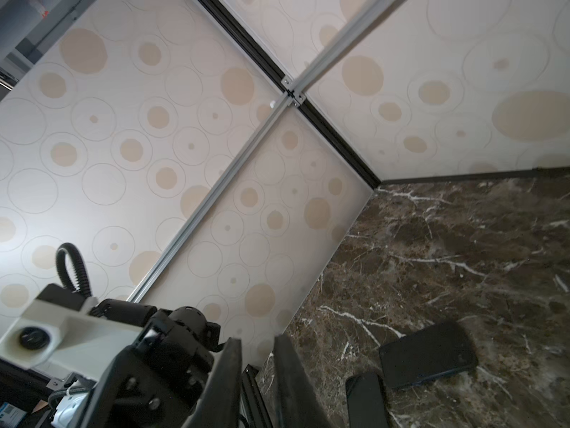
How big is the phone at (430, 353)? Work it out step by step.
Physical span ≈ 14.7 cm
Endpoints: (382, 368), (469, 341)
Apparent span = √((469 - 382)² + (368 - 341)²) = 91 px
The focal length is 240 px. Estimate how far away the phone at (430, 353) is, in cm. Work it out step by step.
Depth = focal length × physical span / apparent span = 240 × 14.7 / 91 = 38.8 cm
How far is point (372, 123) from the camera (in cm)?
67.7
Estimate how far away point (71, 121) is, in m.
0.618
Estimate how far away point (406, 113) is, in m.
0.579
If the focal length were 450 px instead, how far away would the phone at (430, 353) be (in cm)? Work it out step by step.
Depth = focal length × physical span / apparent span = 450 × 14.7 / 91 = 72.7 cm
